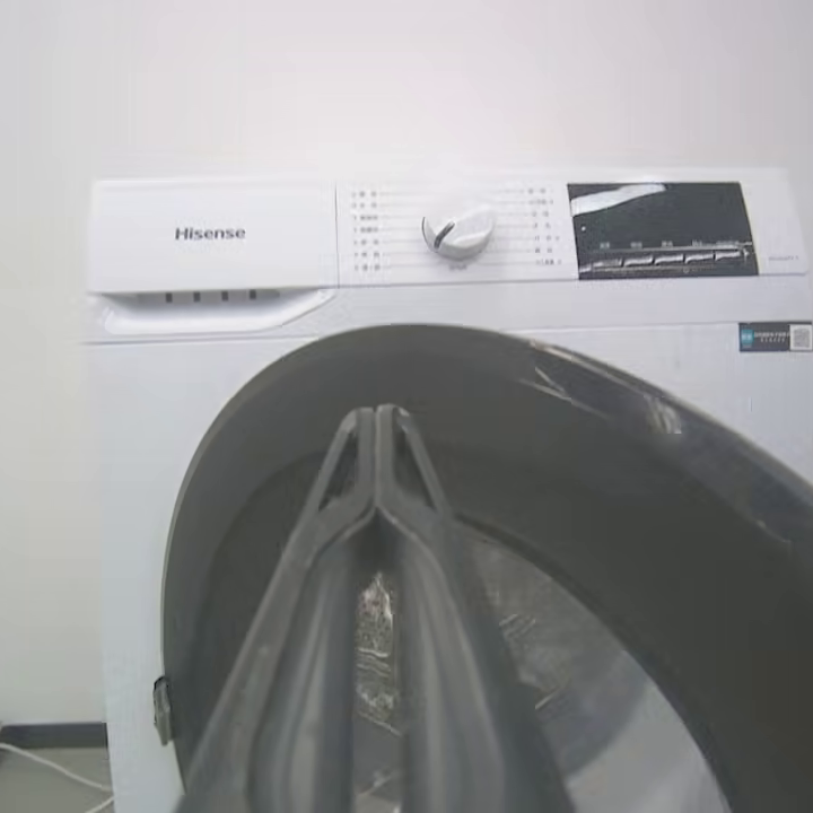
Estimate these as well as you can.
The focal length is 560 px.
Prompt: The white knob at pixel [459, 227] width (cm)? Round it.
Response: It measures about 5 cm.

